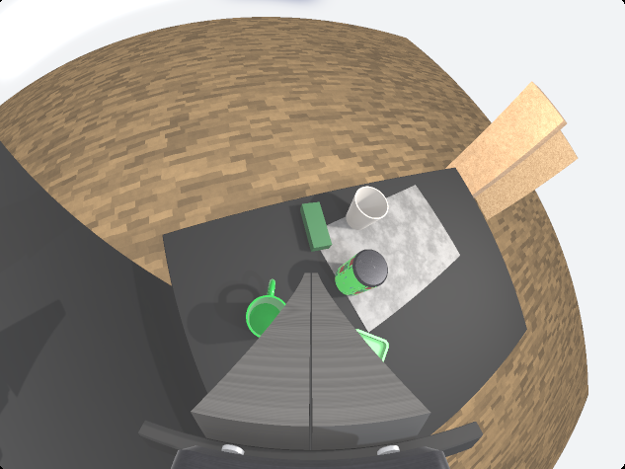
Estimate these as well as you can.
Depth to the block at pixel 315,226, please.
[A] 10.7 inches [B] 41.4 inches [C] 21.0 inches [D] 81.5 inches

[C]

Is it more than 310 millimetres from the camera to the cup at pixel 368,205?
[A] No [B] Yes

[B]

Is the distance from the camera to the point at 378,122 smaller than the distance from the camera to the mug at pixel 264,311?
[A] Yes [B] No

[B]

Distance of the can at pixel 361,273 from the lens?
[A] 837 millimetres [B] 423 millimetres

[B]

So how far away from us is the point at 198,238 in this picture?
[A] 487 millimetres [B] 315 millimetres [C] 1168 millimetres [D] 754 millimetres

[A]

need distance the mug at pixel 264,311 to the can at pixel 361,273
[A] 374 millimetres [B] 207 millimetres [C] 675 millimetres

[B]

